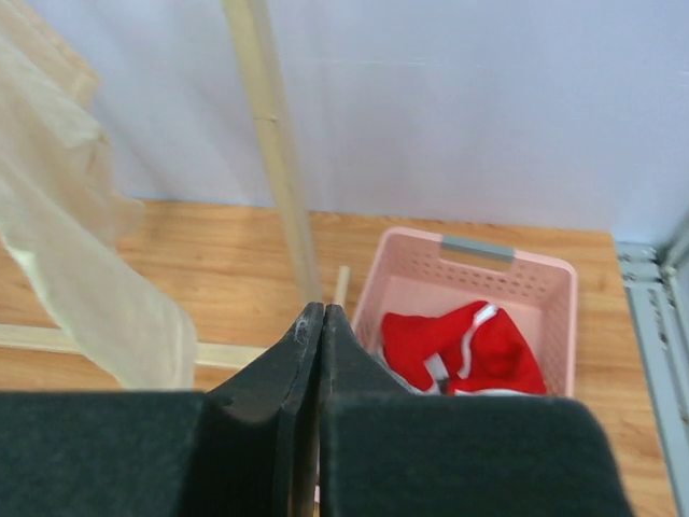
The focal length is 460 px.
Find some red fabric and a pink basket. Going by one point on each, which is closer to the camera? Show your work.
Red fabric: pixel (419, 336), depth ≈ 44.5 cm
Pink basket: pixel (419, 284), depth ≈ 57.7 cm
Depths: 44.5 < 57.7
Closer to the camera: red fabric
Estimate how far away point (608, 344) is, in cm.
52.0
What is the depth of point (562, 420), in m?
0.033
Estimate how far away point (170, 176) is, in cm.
65.3
